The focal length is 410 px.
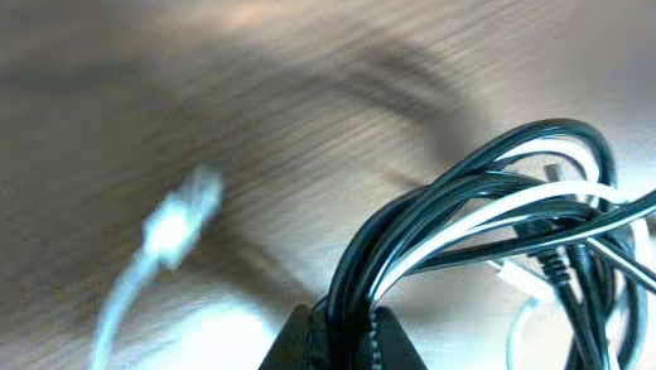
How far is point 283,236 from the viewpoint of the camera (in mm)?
149

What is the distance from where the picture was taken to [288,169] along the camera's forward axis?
0.150 meters

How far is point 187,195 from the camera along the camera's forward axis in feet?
0.456

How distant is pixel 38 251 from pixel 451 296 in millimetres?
148

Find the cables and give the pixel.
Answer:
(495, 212)

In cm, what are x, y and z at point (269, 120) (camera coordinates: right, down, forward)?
(-2.1, -2.3, 14.8)

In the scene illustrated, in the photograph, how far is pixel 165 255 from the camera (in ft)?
0.448

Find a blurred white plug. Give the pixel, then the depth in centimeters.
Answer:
[186, 212], 13.9 centimeters

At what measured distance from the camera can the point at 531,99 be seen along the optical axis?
0.615ft

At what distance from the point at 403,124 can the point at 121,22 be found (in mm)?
106

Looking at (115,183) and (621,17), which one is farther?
(621,17)

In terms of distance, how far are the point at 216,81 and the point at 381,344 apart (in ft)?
0.349

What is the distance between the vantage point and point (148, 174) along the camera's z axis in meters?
0.136

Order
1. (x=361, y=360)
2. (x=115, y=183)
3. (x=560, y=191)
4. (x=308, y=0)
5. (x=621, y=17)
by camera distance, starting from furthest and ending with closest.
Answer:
(x=621, y=17)
(x=308, y=0)
(x=115, y=183)
(x=560, y=191)
(x=361, y=360)

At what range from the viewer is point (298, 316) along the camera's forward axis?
88 mm

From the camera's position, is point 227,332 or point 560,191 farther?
point 227,332

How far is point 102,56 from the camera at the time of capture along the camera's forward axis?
0.435ft

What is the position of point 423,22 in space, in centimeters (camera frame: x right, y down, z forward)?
(4.0, -6.8, 17.0)
